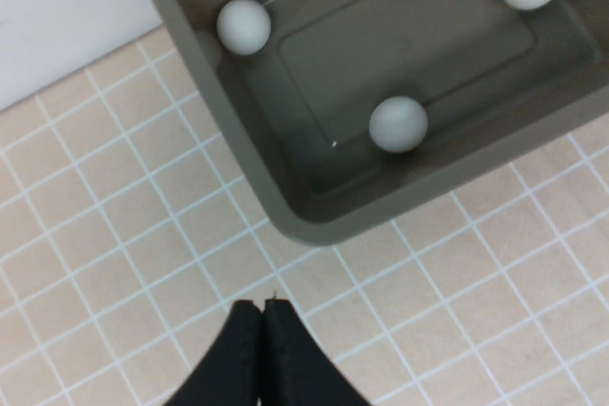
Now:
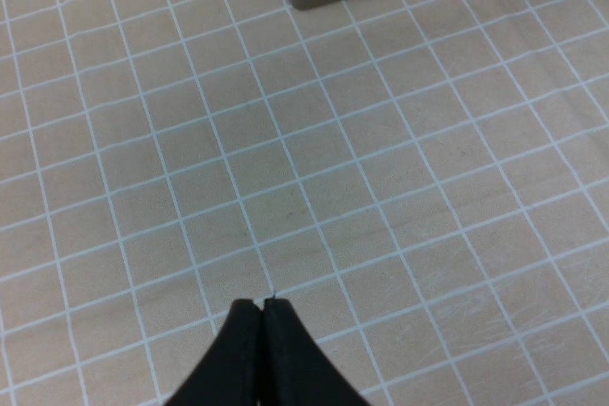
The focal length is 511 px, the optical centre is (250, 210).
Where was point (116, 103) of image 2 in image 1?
[149, 350]
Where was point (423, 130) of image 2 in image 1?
[481, 338]
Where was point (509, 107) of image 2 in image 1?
[571, 296]
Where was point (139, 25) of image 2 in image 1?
[149, 249]
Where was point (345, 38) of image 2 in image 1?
[380, 232]
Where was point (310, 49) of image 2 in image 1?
[343, 253]
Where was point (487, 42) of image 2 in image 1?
[539, 214]
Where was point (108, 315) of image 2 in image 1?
out of view
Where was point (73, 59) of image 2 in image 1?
[89, 303]
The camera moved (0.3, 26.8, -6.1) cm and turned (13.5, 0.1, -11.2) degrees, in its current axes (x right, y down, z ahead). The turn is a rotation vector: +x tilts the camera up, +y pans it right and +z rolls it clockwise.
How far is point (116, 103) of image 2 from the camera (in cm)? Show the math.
Same point in image 1: (149, 350)
Lens distortion: small
With the camera's turn undone = (149, 350) rotated by (-13.5, -0.1, 11.2) degrees = (98, 465)
Disparity in y = 465 - 103 = 362 px
Pixels from centre = 465 - 210 = 255 px
Depth = (focal length * move down - pixels from centre * move ahead) / disparity = (511 * 26.8 - 255 * (-6.1)) / 362 = (13694.8 - (-1555.5)) / 362 = 15250.3 / 362 = 42.1 cm
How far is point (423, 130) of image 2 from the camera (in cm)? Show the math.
Same point in image 1: (481, 338)
Lens distortion: small
With the camera's turn undone = (481, 338) rotated by (-13.5, -0.1, 11.2) degrees = (459, 525)
Disparity in y = 525 - 130 = 395 px
Pixels from centre = 525 - 210 = 315 px
Depth = (focal length * move down - pixels from centre * move ahead) / disparity = (511 * 26.8 - 315 * (-6.1)) / 395 = (13694.8 - (-1921.5)) / 395 = 15616.3 / 395 = 39.5 cm
